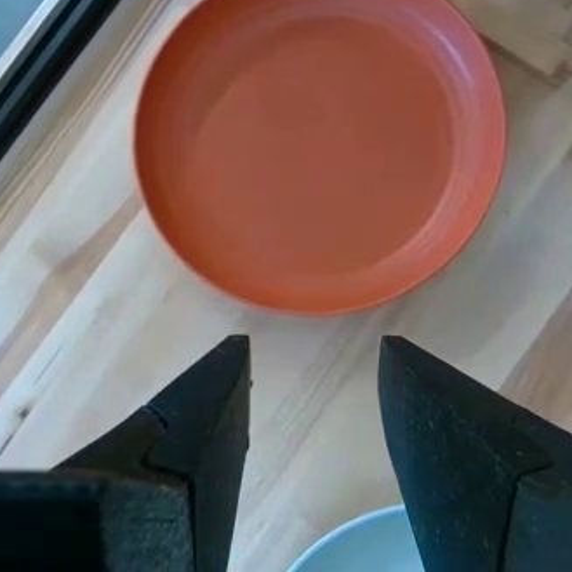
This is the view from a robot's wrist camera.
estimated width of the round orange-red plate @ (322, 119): 198 mm
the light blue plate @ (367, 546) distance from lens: 286 mm
